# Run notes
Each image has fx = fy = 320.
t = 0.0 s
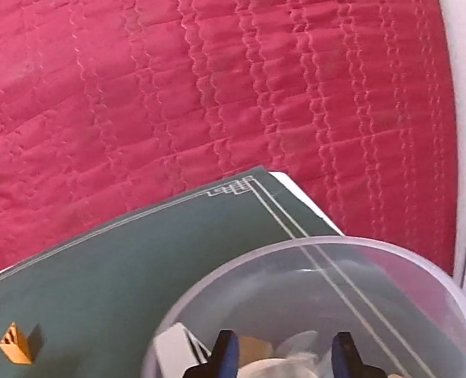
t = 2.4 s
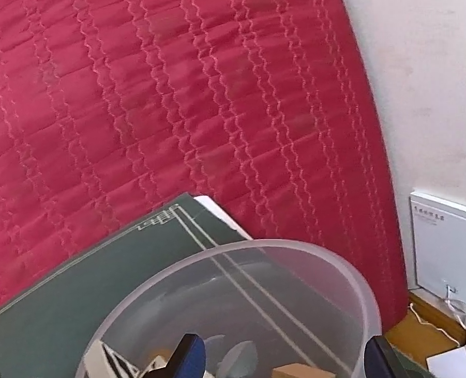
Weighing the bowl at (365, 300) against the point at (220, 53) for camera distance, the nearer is the bowl at (365, 300).
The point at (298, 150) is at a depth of 70.0 cm.
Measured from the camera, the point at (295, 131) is 69.2 cm away.
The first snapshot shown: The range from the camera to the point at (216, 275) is 26.6 cm.
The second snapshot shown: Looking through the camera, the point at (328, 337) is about 19.2 cm away.
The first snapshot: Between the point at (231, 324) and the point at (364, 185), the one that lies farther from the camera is the point at (364, 185).
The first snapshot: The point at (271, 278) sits 27.1 cm from the camera.
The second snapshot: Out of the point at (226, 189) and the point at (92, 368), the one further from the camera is the point at (226, 189).
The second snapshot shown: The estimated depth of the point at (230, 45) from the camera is 62.0 cm.
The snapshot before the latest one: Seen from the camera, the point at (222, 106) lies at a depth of 58.3 cm.
